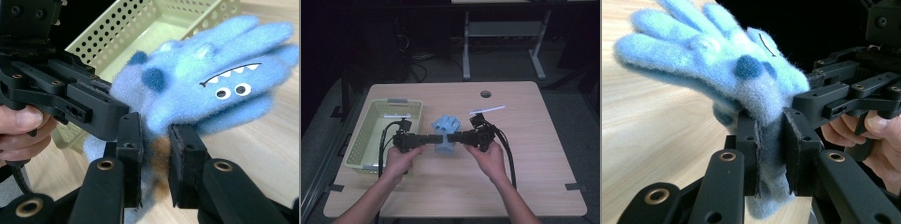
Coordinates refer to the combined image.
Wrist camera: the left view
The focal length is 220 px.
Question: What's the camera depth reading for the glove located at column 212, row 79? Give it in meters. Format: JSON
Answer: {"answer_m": 0.089}

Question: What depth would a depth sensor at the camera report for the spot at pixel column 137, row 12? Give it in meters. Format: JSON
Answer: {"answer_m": 0.417}

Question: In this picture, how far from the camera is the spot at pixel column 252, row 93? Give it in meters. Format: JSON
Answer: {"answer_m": 0.083}

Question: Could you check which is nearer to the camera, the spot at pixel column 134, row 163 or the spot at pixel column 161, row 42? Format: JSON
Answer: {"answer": "spot at pixel column 134, row 163"}

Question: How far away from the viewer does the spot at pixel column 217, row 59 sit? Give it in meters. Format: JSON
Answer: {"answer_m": 0.093}

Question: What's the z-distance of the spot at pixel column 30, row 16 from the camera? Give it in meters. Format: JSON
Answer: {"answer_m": 0.165}

